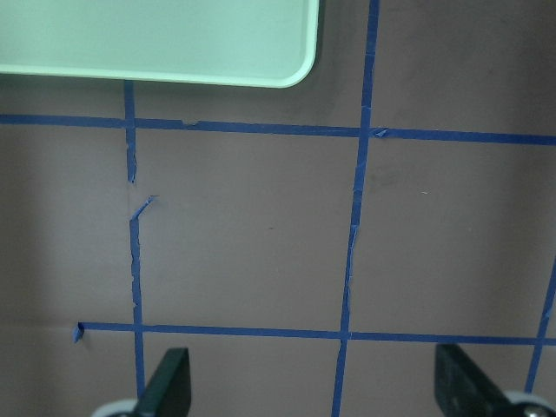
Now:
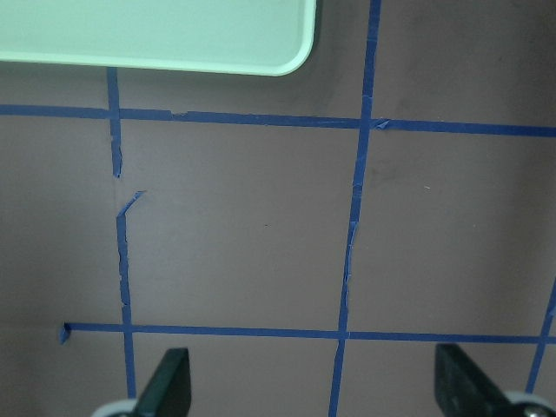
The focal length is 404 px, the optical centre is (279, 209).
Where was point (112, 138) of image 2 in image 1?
[128, 146]
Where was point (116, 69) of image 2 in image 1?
[132, 82]
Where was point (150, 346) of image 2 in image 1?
[160, 345]
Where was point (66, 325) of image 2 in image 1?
[80, 324]
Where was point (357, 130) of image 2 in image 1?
[357, 139]
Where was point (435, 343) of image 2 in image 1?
[435, 344]
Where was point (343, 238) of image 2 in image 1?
[345, 241]
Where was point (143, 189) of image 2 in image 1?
[156, 194]
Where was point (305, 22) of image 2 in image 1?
[307, 38]
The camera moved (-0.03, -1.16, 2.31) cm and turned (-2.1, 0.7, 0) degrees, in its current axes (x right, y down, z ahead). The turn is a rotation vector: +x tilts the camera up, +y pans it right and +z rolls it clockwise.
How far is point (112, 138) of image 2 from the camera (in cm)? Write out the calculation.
In image 1: (128, 146)
Lens distortion: small
With the camera's turn undone = (128, 146) rotated by (2.1, -0.7, 0) degrees = (121, 130)
Parallax in x = 121 − 112 = 9 px, too small to triangulate
Estimated depth ≈ 39.7 cm
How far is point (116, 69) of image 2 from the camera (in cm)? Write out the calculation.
In image 1: (132, 82)
Lens distortion: small
With the camera's turn undone = (132, 82) rotated by (2.1, -0.7, 0) degrees = (125, 65)
Parallax in x = 125 − 116 = 9 px, too small to triangulate
Estimated depth ≈ 37.9 cm
